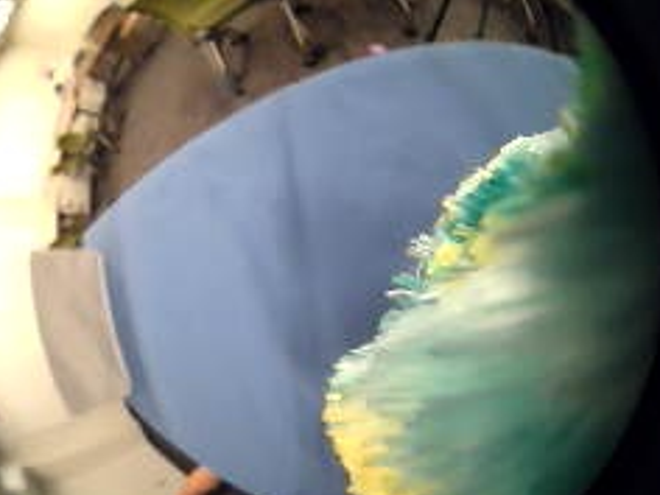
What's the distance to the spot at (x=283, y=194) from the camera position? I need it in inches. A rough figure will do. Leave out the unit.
6

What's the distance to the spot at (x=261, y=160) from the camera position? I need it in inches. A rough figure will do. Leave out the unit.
6

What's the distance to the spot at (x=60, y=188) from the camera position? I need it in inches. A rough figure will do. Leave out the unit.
45

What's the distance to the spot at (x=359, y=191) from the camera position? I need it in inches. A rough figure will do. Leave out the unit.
5

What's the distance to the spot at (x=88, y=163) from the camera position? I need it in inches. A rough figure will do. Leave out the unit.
58

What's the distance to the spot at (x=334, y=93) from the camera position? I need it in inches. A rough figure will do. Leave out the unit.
5

